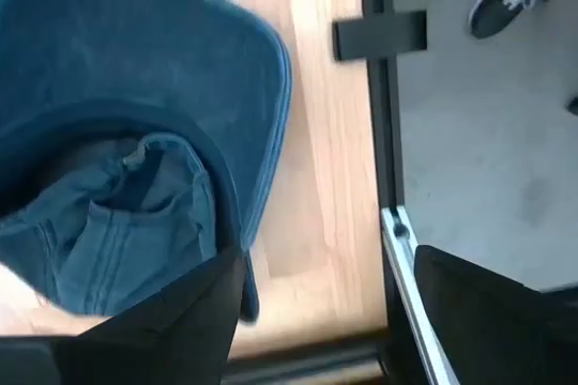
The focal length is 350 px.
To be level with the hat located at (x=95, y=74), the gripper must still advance 11.7 cm.
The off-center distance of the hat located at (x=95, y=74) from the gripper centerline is 12.6 cm left.
